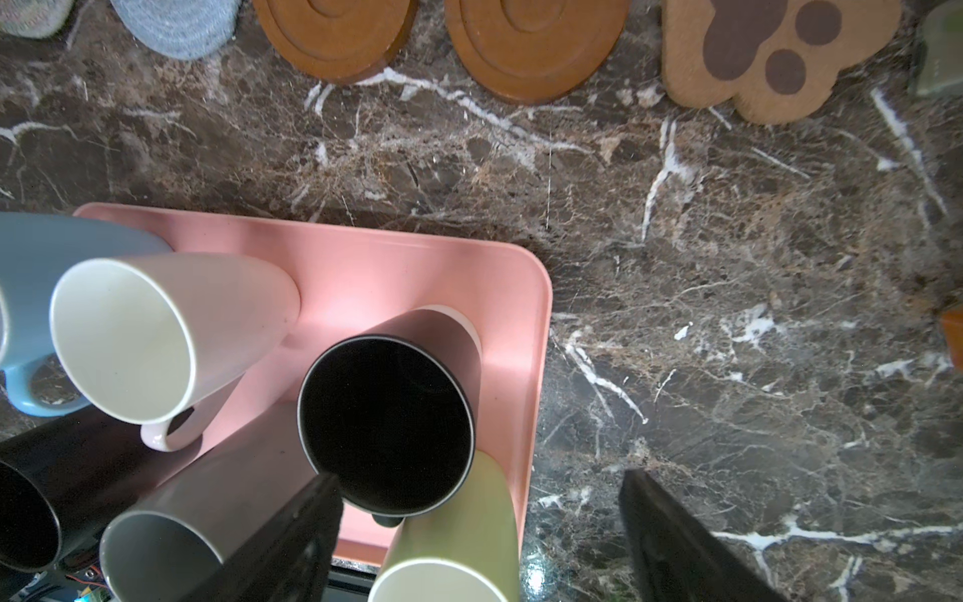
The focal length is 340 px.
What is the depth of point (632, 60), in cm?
20.9
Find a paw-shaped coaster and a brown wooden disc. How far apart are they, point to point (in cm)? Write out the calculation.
Paw-shaped coaster: at (764, 53), depth ≈ 19.5 cm
Brown wooden disc: at (339, 38), depth ≈ 21.7 cm
Gap in the image plane ≈ 25.6 cm
Depth gap = 21.7 − 19.5 = 2.2 cm
Total distance = √(gap in the image plane² + depth gap²) = √(25.6² + 2.2²) = 25.7 cm
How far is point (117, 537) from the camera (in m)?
0.18
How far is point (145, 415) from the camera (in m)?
0.18
